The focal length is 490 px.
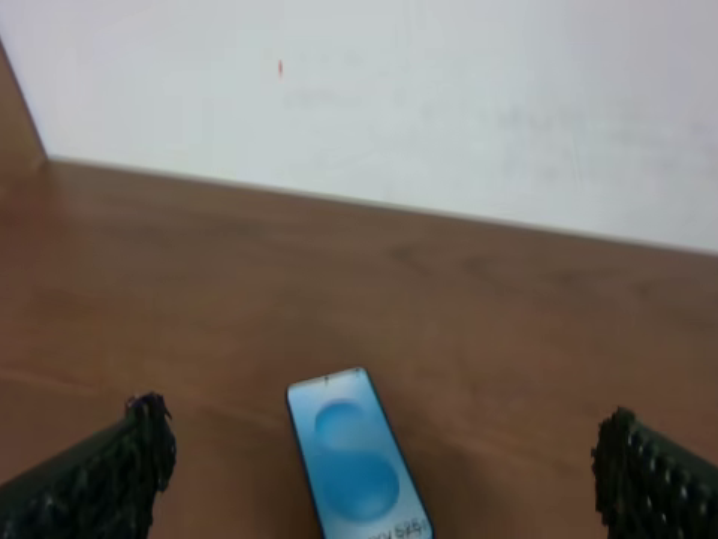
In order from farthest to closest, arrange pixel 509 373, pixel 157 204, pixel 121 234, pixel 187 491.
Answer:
pixel 157 204 > pixel 121 234 > pixel 509 373 > pixel 187 491

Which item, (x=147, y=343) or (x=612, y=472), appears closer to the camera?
(x=612, y=472)

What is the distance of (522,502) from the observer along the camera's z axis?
1.182 ft

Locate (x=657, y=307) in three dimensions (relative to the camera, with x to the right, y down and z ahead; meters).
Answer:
(0.338, 0.043, 0.531)

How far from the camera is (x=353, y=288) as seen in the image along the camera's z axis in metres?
0.531

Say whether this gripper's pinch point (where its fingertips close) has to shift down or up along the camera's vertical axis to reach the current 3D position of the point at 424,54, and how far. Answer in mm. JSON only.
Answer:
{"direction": "up", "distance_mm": 269}

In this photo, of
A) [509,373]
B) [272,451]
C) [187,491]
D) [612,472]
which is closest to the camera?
[612,472]

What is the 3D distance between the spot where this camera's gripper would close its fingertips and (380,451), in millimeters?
305

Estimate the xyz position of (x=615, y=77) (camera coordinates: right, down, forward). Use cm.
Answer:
(27.5, -20.6, 50.4)

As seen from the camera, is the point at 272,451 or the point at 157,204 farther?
the point at 157,204

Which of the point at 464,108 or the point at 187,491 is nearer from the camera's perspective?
the point at 187,491

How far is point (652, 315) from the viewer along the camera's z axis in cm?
52.0

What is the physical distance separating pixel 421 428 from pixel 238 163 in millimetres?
427

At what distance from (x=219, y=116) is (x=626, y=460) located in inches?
24.44

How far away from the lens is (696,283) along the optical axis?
56.7 centimetres

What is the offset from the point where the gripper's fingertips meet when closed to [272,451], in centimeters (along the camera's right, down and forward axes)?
(-7.1, 10.9, 29.0)

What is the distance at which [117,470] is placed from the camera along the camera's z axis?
0.268ft

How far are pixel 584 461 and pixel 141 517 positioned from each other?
38.8 cm

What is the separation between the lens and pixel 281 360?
0.454 meters

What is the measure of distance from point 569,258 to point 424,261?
0.604 feet

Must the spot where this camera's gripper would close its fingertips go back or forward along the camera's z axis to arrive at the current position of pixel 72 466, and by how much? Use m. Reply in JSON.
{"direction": "back", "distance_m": 0.023}

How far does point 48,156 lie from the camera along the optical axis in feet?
2.301

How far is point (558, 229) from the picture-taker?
632 millimetres

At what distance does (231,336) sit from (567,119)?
435 millimetres

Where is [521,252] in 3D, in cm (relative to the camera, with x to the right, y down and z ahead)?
(20.2, -2.1, 59.5)

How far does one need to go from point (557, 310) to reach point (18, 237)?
61.1 cm

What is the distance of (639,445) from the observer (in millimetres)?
79
